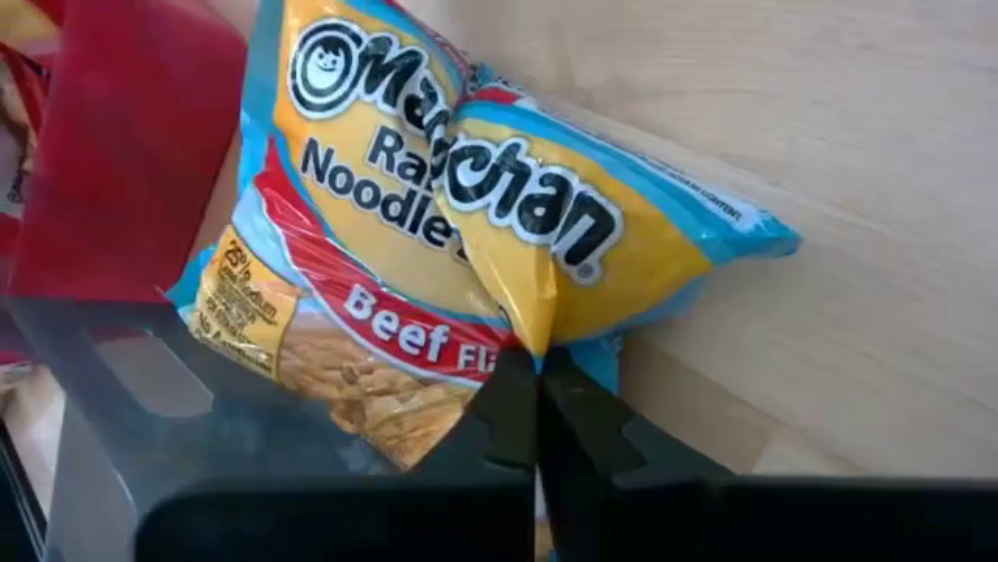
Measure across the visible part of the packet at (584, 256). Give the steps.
Real size ~ 4.4 cm
Edges: (534, 353), (638, 154)
Size in pixels = sqrt((638 - 534)**2 + (353 - 154)**2) = 225 px
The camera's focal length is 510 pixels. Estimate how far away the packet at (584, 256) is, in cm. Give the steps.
Depth = focal length * real size / size in pixels = 510 * 4.4 / 225 = 10.0 cm
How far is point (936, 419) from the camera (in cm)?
9.5
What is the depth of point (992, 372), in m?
0.09
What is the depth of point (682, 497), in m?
0.04
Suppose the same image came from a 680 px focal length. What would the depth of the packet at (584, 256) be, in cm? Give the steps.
Depth = focal length * real size / size in pixels = 680 * 4.4 / 225 = 13.3 cm
